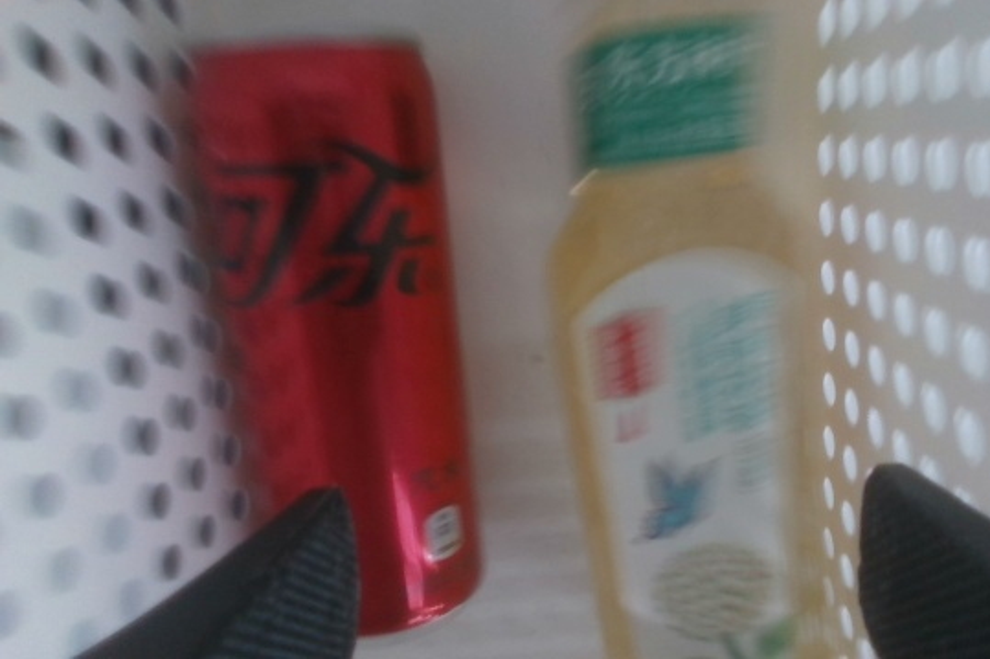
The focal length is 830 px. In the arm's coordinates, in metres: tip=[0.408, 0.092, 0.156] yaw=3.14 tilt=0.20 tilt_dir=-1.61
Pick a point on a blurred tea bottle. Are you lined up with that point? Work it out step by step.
Blurred tea bottle: at (687, 349)
Where the gripper would land: (603, 405)
Error right in the image ≈ 0.019 m
Error up in the image ≈ 0.013 m
Image right, in the arm's axes = (cos(yaw), sin(yaw)) = (cos(3.14), sin(3.14)) = (-1.000, 0.002)
Image up, in the arm's axes = (-sin(yaw), cos(yaw)) = (-0.002, -1.000)
Move = error right × image right + error up × image up = 0.019 × (-1.000, 0.002) + 0.013 × (-0.002, -1.000) = (-0.019, -0.013) m
Target = tip + move = (0.408, 0.092) + (-0.019, -0.013) = (0.389, 0.079) m
Distance to move = √((-0.019)² + (-0.013)²) = 0.023 m
Lined up (within 0.02 m)? 0.023 ≥ 0.02, so no
